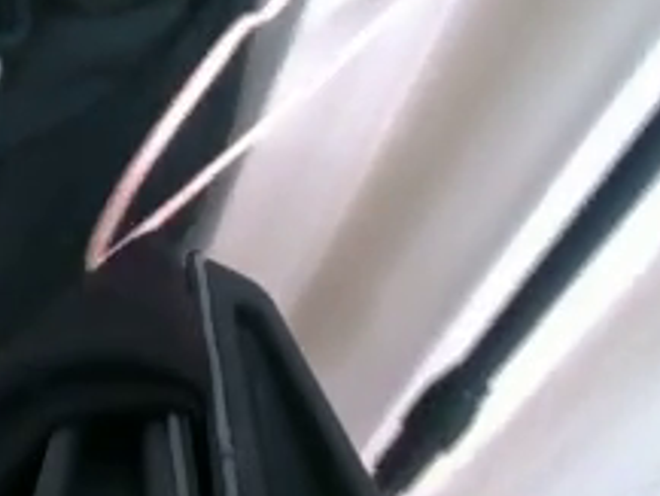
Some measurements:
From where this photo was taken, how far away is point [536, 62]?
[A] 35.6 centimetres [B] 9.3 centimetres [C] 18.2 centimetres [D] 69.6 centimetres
D

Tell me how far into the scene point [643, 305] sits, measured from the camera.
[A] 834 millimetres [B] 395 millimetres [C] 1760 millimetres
A

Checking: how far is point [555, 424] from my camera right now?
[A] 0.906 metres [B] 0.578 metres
A

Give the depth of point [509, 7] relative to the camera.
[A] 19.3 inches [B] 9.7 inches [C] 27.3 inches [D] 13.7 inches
C

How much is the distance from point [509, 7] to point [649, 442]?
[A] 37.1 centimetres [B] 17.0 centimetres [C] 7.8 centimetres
A

